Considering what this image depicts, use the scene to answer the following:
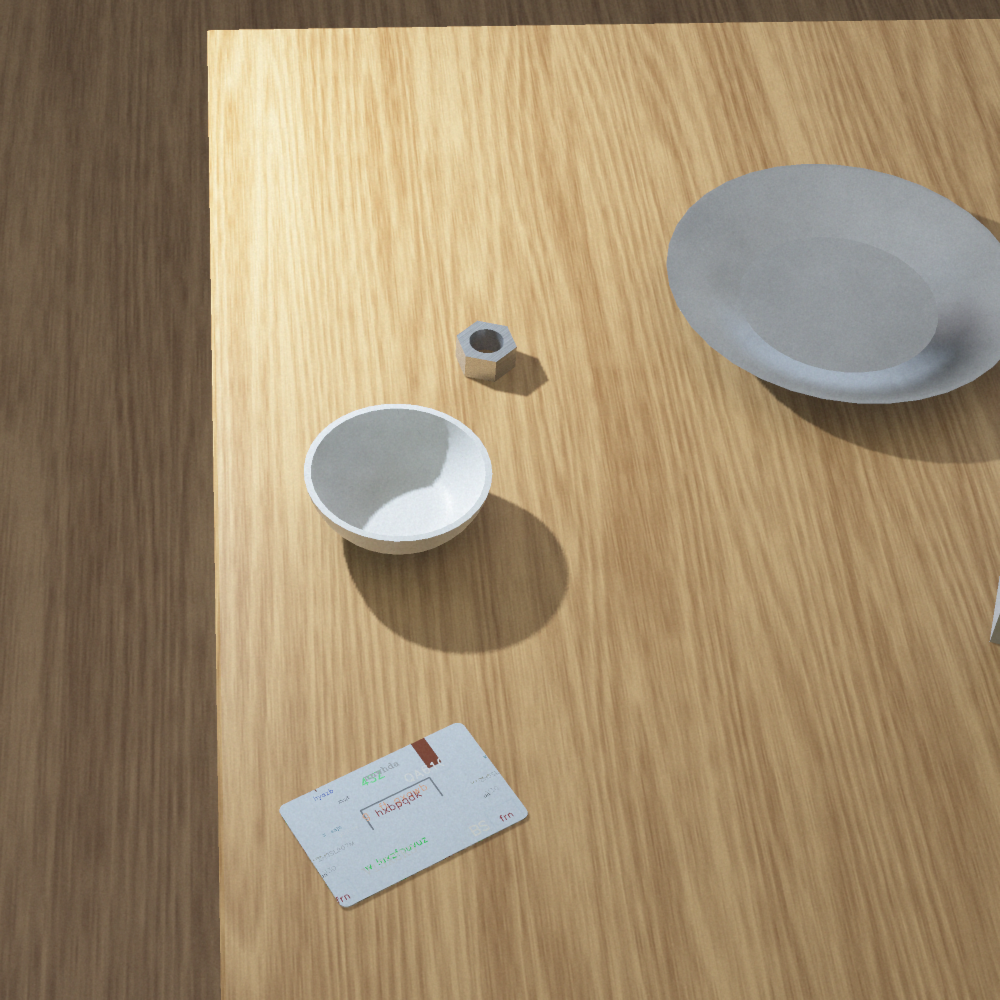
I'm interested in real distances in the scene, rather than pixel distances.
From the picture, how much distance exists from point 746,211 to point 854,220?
0.057 metres

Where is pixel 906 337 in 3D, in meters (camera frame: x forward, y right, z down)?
(1.049, 0.201, -0.080)

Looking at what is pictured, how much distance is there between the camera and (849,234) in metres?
1.098

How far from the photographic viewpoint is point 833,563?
952 mm

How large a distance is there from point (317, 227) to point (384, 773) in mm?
340

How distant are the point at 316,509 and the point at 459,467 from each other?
0.241 ft

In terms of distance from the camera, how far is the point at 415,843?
84.0 centimetres

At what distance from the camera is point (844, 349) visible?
104.1cm

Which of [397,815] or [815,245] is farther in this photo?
[815,245]

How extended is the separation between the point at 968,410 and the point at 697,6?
142.6 cm

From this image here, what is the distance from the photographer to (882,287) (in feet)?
3.521

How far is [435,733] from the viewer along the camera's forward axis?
0.876 meters

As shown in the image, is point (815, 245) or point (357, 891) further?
point (815, 245)

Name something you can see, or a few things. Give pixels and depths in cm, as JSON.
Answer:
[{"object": "bowl", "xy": [397, 477], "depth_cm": 96.7}, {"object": "nut", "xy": [486, 341], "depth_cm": 102.9}]

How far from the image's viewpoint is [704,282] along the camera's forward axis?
105.5cm

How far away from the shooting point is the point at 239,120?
114.2 cm

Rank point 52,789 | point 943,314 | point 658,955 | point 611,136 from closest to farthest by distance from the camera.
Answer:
point 658,955
point 943,314
point 611,136
point 52,789

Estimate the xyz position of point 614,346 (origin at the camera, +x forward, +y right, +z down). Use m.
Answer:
(1.039, 0.056, -0.075)
